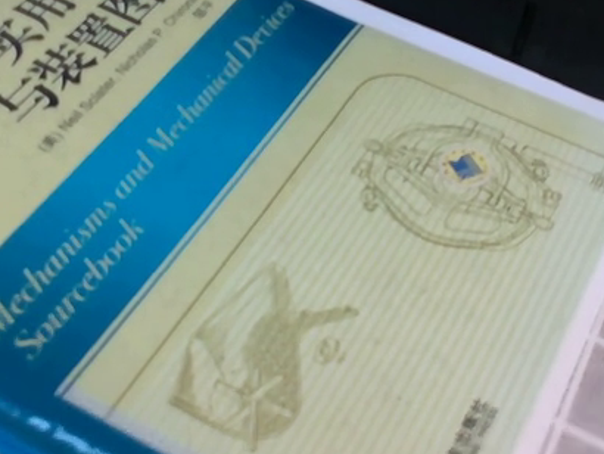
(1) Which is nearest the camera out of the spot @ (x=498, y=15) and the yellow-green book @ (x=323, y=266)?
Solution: yellow-green book
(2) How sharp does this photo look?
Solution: It is rather soft and blurry, so the smaller print is hard to read.
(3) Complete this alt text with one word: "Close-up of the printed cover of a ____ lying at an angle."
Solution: book
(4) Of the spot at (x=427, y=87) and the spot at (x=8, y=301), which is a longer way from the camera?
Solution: spot at (x=427, y=87)
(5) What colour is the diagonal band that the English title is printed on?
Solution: Blue
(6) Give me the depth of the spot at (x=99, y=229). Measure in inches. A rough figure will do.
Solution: 11
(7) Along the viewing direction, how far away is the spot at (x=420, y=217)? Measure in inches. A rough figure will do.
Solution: 11
